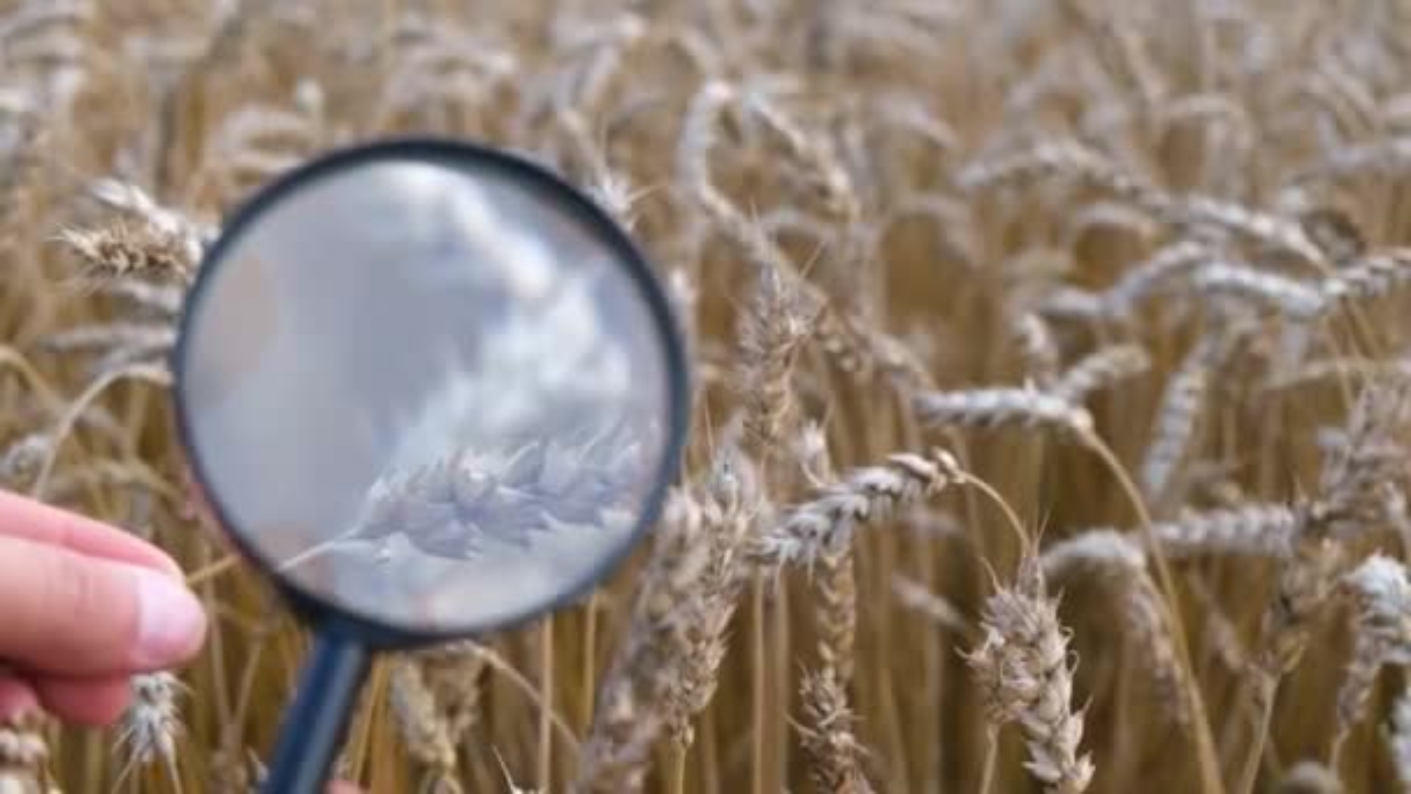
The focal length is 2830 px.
<question>Compute the depth of the magnifying glass rim located at 467,165 in camera coordinates. Tell me briefly.</question>
<answer>Depth: 422mm.</answer>
<question>How far does the camera sit from the point at 272,402? Tell me briefly.</question>
<answer>428mm.</answer>
<question>Give me the range from the camera to the point at 407,363. Answer in a sentence.</question>
<answer>Its depth is about 431mm.</answer>
<question>Along the viewing direction, how far away is the magnifying glass lens located at 428,391? Tell me briefly.</question>
<answer>Depth: 433mm.</answer>
<question>Estimate depth: the point at 249,277. Tell me briefly.</question>
<answer>Approximately 425mm.</answer>
<question>what is distance between the magnifying glass rim located at 467,165 and the magnifying glass lens located at 428,391
Tell me briefly.</question>
<answer>~36mm</answer>
<question>Measure the straight-line distance from the point at 272,402 to the point at 407,363. Answer in a sentence.</question>
<answer>That's roughly 21mm.</answer>
<question>Calculate the distance from the point at 609,251 to the point at 249,277. Tell me briefly.</question>
<answer>Approximately 54mm.</answer>
